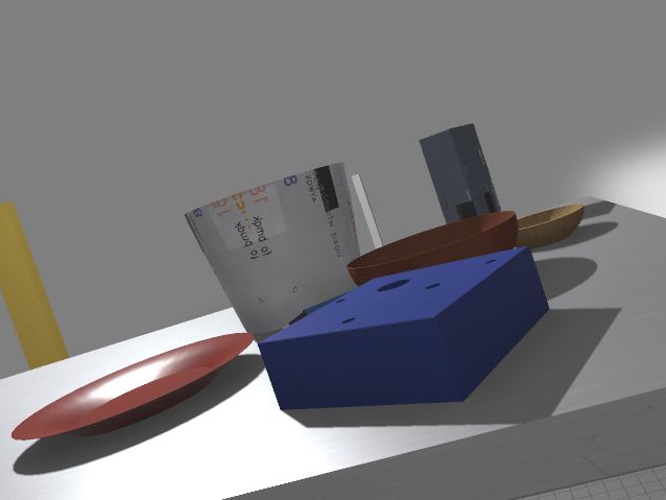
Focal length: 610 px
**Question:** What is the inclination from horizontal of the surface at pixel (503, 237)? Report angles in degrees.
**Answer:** 76 deg

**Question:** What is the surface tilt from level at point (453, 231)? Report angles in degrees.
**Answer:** 81 deg

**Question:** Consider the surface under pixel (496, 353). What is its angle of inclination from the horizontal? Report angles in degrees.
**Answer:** 90 deg

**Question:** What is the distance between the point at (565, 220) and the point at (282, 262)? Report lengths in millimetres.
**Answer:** 274 millimetres

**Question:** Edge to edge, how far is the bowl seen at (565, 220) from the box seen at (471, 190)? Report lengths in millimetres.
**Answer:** 96 millimetres

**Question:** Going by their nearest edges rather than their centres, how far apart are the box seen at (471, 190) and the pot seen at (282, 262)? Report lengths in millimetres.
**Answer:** 117 millimetres

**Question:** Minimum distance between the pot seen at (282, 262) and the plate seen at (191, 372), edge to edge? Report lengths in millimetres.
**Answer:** 52 millimetres

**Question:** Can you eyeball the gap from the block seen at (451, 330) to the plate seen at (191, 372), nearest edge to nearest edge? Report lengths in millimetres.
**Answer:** 92 millimetres

